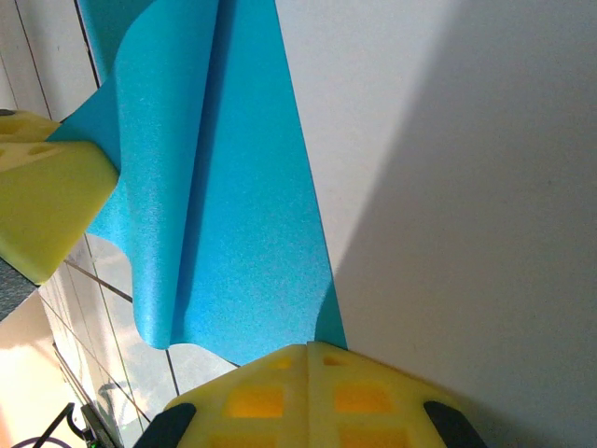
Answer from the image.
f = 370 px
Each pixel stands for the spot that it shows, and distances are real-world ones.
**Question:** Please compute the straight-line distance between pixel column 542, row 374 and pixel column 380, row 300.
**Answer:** approx. 29 millimetres

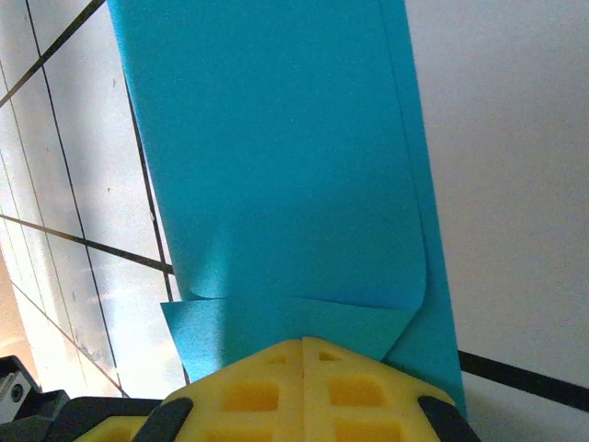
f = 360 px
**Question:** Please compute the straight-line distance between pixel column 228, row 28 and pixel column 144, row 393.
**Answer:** approx. 197 millimetres

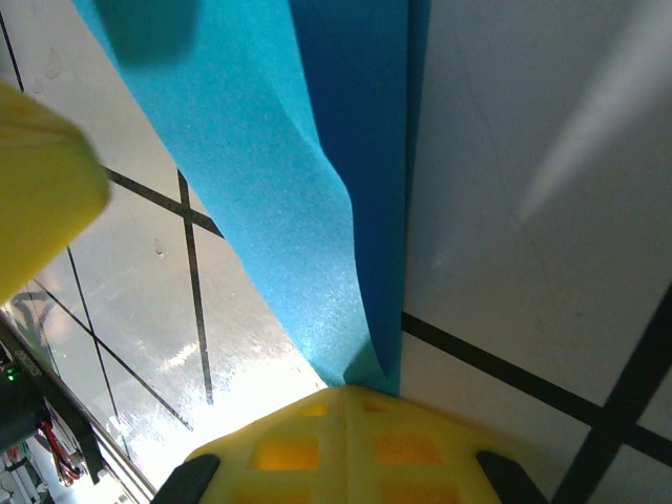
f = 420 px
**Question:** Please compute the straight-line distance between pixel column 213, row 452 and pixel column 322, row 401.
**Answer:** approx. 24 millimetres

